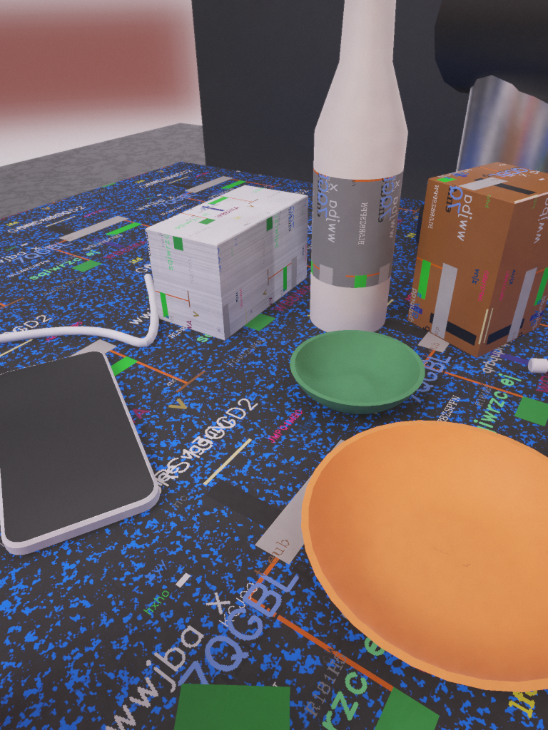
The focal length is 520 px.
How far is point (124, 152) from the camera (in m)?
4.705
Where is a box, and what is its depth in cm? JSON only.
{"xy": [228, 258], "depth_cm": 36.3}
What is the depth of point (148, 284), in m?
0.459
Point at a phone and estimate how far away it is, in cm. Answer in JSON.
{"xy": [68, 453], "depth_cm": 28.3}
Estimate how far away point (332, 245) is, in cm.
35.9
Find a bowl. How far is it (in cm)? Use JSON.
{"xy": [438, 549], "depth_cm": 23.4}
